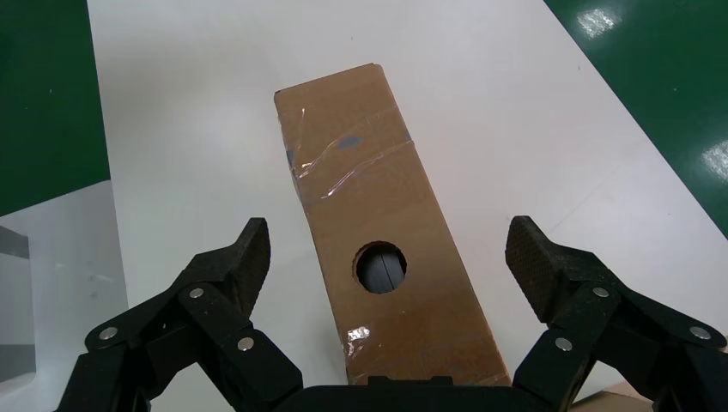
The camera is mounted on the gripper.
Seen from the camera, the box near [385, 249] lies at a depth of 150 millimeters.
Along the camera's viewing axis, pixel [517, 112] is 449 millimeters out.
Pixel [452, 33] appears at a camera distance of 485 millimeters.
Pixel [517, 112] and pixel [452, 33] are 136 millimeters apart.
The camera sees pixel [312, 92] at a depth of 174 millimeters.
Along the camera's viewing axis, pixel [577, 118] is 445 millimeters out.
